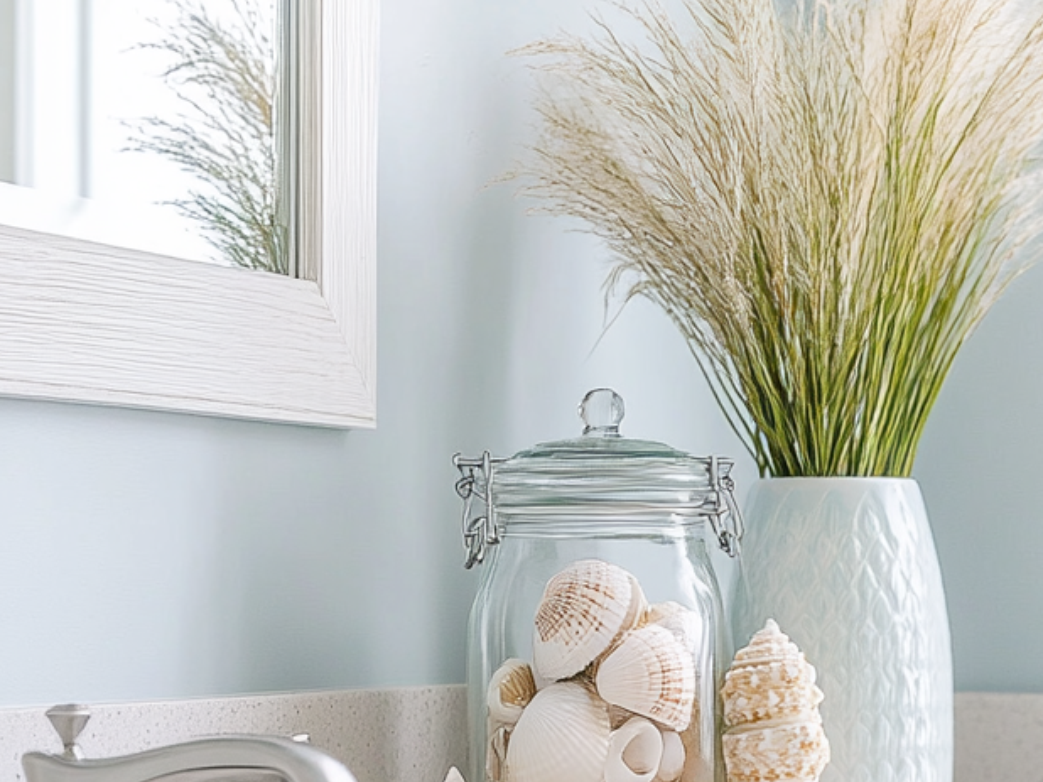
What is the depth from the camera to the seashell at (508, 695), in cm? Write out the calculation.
Opposite edges: (527, 663), (491, 730)
Actual size across the line of sight ≈ 4.4 cm
Apparent size = √((527 - 491)² + (730 - 663)²) = 76 px
Focal length ≈ 2140 px
Depth = focal length · actual size / apparent size = 2140 · 4.4 / 76 = 123.9 cm
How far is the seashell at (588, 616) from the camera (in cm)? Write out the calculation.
Opposite edges: (532, 672), (635, 579)
Actual size across the line of sight ≈ 7.8 cm
Apparent size = √((635 - 532)² + (672 - 579)²) = 139 px
Depth = focal length · actual size / apparent size = 2140 · 7.8 / 139 = 120.1 cm
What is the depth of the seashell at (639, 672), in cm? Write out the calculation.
Opposite edges: (599, 664), (694, 703)
Actual size across the line of sight ≈ 5.8 cm
Apparent size = √((694 - 599)² + (703 - 664)²) = 103 px
Depth = focal length · actual size / apparent size = 2140 · 5.8 / 103 = 120.5 cm
